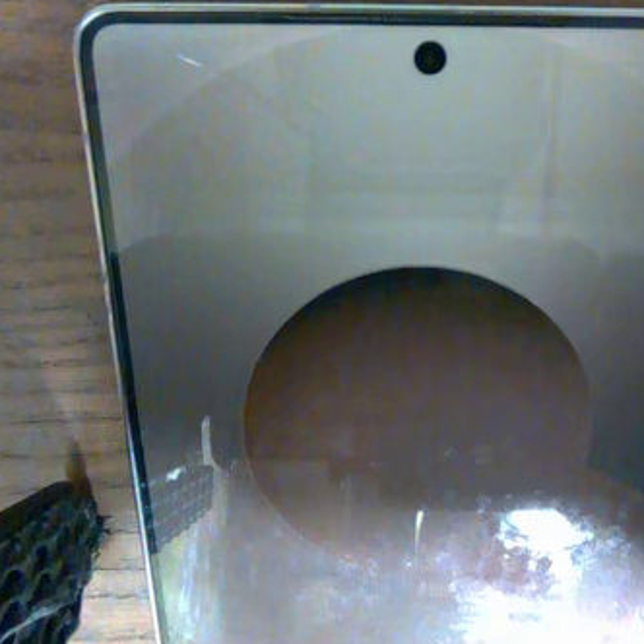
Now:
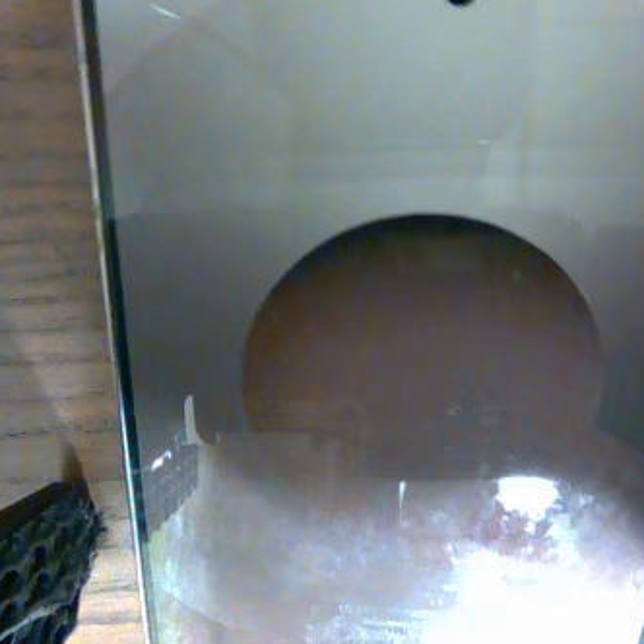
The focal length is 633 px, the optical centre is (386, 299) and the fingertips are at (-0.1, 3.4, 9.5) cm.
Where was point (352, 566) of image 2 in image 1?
[359, 607]
